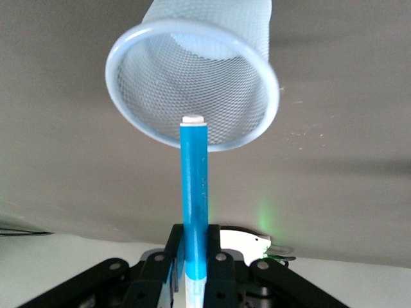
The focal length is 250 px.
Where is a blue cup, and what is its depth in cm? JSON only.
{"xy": [192, 89], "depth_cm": 18.6}
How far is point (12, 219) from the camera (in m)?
0.85
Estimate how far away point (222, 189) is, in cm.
43.8
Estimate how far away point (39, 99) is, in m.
0.30
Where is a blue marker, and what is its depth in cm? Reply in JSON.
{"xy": [194, 193], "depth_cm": 13.5}
